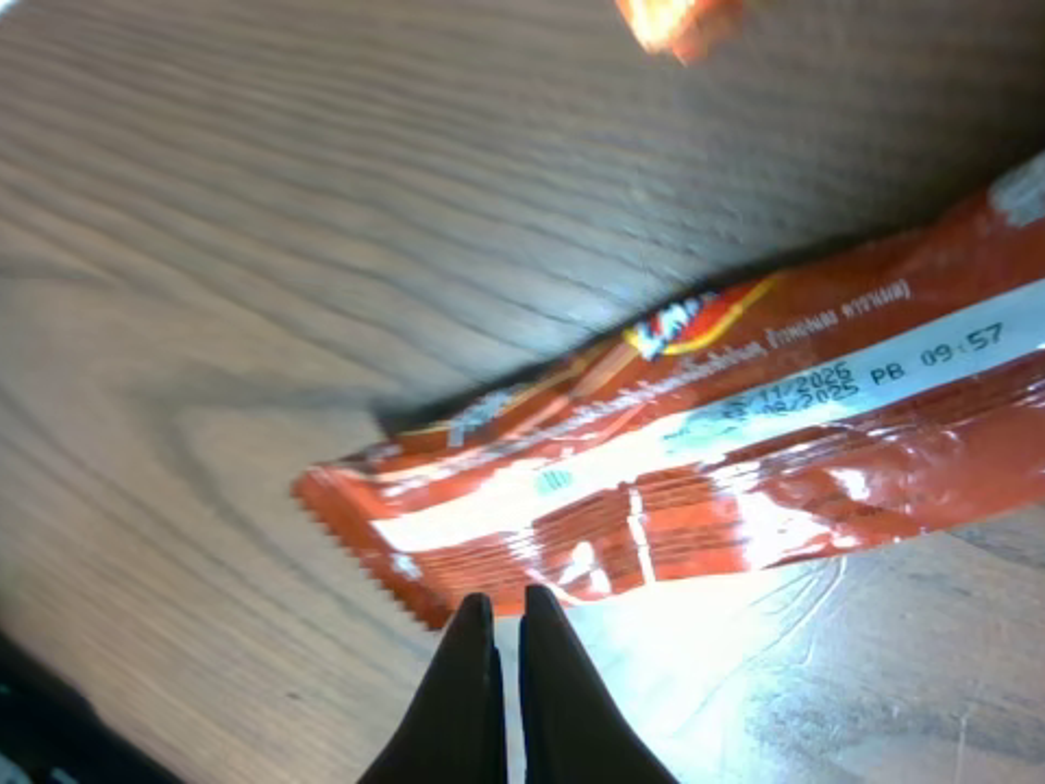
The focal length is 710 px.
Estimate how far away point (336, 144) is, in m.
0.16
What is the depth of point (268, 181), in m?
0.17
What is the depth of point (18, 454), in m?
0.26
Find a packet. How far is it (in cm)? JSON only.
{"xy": [869, 399], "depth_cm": 11.3}
